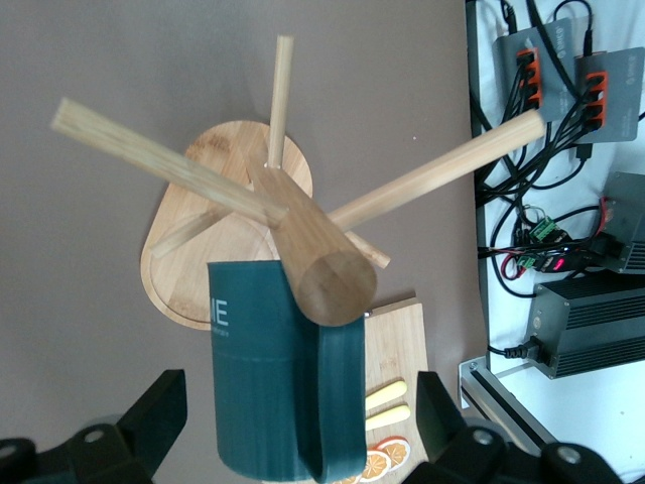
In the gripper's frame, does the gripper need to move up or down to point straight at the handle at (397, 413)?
In gripper coordinates, pointing straight at the handle at (397, 413) requires the gripper to move down.
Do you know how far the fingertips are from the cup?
Measured at the fingertips, my distance to the cup is 1.6 cm.
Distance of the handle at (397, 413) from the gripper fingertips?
The handle at (397, 413) lies roughly 38.2 cm from the fingertips.
